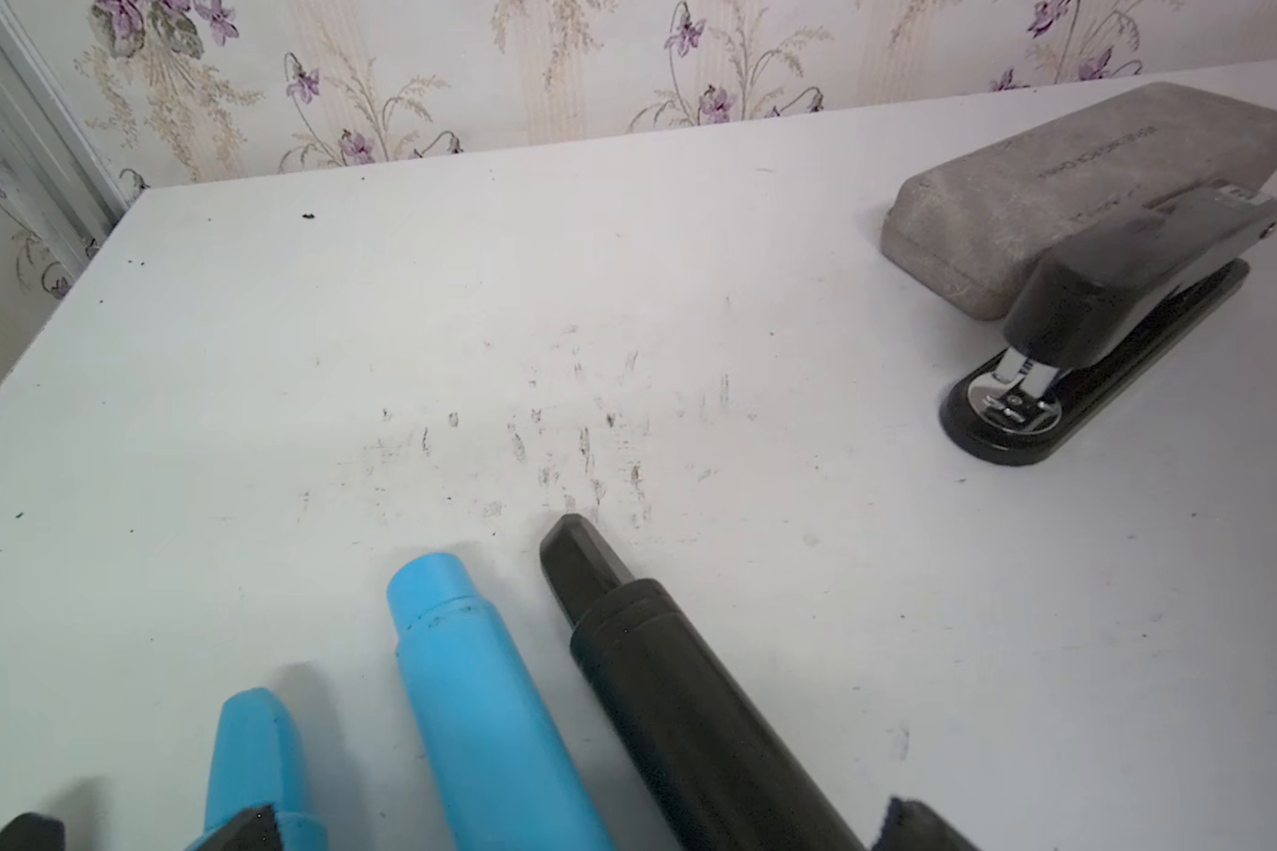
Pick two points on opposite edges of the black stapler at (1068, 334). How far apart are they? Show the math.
Actual span ≈ 13.7 cm
Edge pixels: (952, 437), (1237, 186)
Span in the image = √((1237 − 952)² + (437 − 186)²) = 380 px
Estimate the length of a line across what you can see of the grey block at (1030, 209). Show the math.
Actual span ≈ 16.2 cm
Edge pixels: (907, 271), (1246, 102)
Span in the image = √((1246 − 907)² + (271 − 102)²) = 379 px
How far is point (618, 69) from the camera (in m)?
0.379
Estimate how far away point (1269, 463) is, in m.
0.201
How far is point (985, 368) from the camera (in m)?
0.224
